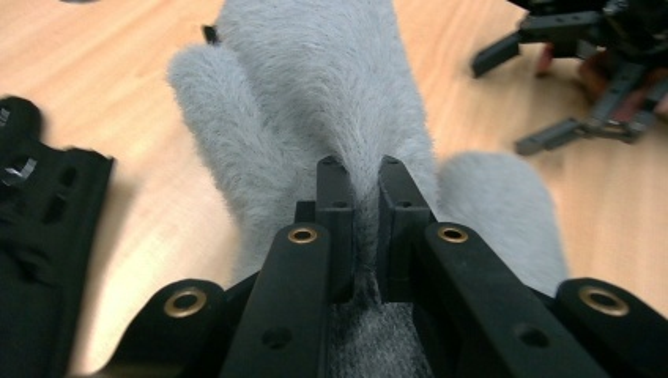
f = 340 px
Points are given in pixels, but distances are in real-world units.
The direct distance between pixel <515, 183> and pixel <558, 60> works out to 21.1cm.
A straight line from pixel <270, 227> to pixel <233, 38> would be 8.2cm long.
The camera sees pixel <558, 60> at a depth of 33.5cm.
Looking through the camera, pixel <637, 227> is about 25.0cm away.
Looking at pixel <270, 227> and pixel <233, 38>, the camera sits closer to pixel <270, 227>.
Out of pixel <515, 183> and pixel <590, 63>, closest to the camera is pixel <515, 183>.
